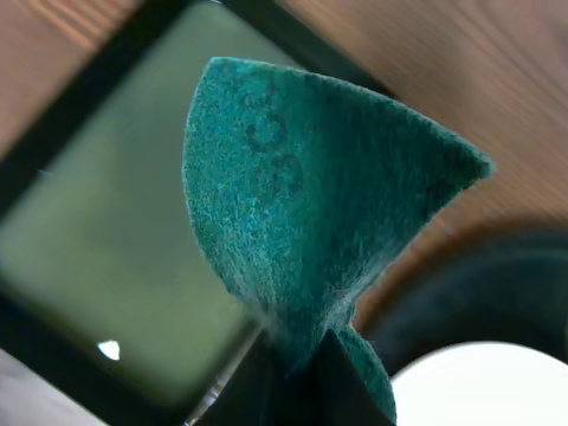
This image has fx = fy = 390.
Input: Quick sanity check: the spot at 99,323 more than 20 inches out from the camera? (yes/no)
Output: No.
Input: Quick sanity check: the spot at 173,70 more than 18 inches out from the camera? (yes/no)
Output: No.
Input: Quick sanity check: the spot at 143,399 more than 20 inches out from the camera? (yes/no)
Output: No.
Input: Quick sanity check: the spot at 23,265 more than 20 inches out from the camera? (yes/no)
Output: No.
